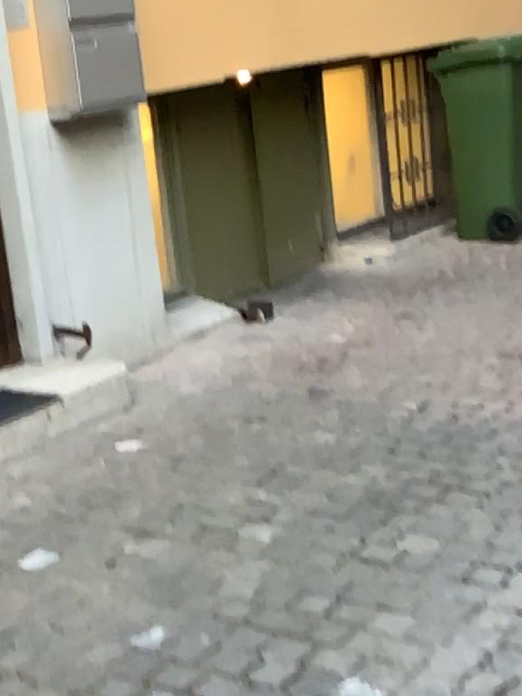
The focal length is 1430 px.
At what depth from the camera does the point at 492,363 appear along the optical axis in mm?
5011

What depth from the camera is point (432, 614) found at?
317cm

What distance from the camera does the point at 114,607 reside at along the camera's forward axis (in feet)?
10.7

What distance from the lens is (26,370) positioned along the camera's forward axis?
16.2ft

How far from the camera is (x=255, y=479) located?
4.04 m
